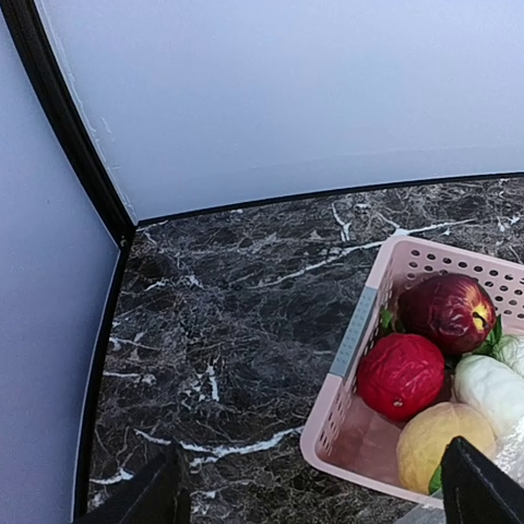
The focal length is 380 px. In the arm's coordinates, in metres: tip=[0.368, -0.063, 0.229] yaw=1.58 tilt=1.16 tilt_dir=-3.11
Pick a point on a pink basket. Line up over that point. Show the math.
Pink basket: pixel (347, 441)
Spot straight below the gripper: (333, 513)
Offset right in the image ≈ 0.015 m
Offset up in the image ≈ 0.062 m
Image right, in the arm's axes = (cos(yaw), sin(yaw)) = (cos(1.58), sin(1.58)) = (-0.009, 1.000)
Image up, in the arm's axes = (-sin(yaw), cos(yaw)) = (-1.000, -0.009)
Move = offset right * image right + offset up * image up = 0.015 * (-0.009, 1.000) + 0.062 * (-1.000, -0.009) = (-0.062, 0.014) m
Goal = tip + move = (0.368, -0.063) + (-0.062, 0.014) = (0.306, -0.049) m
Distance to move = sqrt((-0.062)^2 + 0.014^2) = 0.064 m
Lined up already (within 0.02 m)? 0.064 >= 0.02, so no
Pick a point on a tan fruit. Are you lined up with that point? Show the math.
Tan fruit: pixel (428, 433)
Spot straight below the gripper: (333, 513)
Offset right in the image ≈ 0.067 m
Offset up in the image ≈ 0.043 m
Image right, in the arm's axes = (cos(yaw), sin(yaw)) = (cos(1.58), sin(1.58)) = (-0.009, 1.000)
Image up, in the arm's axes = (-sin(yaw), cos(yaw)) = (-1.000, -0.009)
Move = offset right * image right + offset up * image up = 0.067 * (-0.009, 1.000) + 0.043 * (-1.000, -0.009) = (-0.044, 0.067) m
Goal = tip + move = (0.368, -0.063) + (-0.044, 0.067) = (0.324, 0.004) m
Distance to move = sqrt((-0.044)^2 + 0.067^2) = 0.080 m
Lined up (within 0.02 m)? 0.080 >= 0.02, so no
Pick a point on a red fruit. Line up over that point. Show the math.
Red fruit: pixel (401, 371)
Spot straight below the gripper: (333, 513)
Offset right in the image ≈ 0.054 m
Offset up in the image ≈ 0.094 m
Image right, in the arm's axes = (cos(yaw), sin(yaw)) = (cos(1.58), sin(1.58)) = (-0.009, 1.000)
Image up, in the arm's axes = (-sin(yaw), cos(yaw)) = (-1.000, -0.009)
Move = offset right * image right + offset up * image up = 0.054 * (-0.009, 1.000) + 0.094 * (-1.000, -0.009) = (-0.094, 0.053) m
Goal = tip + move = (0.368, -0.063) + (-0.094, 0.053) = (0.274, -0.010) m
Distance to move = sqrt((-0.094)^2 + 0.053^2) = 0.108 m
Lined up already (within 0.02 m)? 0.108 >= 0.02, so no
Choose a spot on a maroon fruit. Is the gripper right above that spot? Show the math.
Maroon fruit: pixel (447, 308)
Spot straight below the gripper: (333, 513)
Offset right in the image ≈ 0.097 m
Offset up in the image ≈ 0.140 m
Image right, in the arm's axes = (cos(yaw), sin(yaw)) = (cos(1.58), sin(1.58)) = (-0.009, 1.000)
Image up, in the arm's axes = (-sin(yaw), cos(yaw)) = (-1.000, -0.009)
Move = offset right * image right + offset up * image up = 0.097 * (-0.009, 1.000) + 0.140 * (-1.000, -0.009) = (-0.141, 0.096) m
Goal = tip + move = (0.368, -0.063) + (-0.141, 0.096) = (0.227, 0.033) m
Distance to move = sqrt((-0.141)^2 + 0.096^2) = 0.171 m
Lined up (within 0.02 m)? 0.171 >= 0.02, so no
